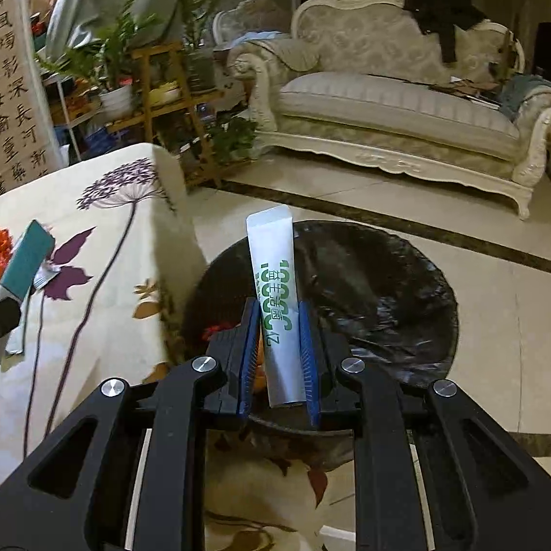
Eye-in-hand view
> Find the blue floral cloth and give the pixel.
can't see any blue floral cloth
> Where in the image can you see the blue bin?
blue bin not found
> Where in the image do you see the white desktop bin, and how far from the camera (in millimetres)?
white desktop bin not found
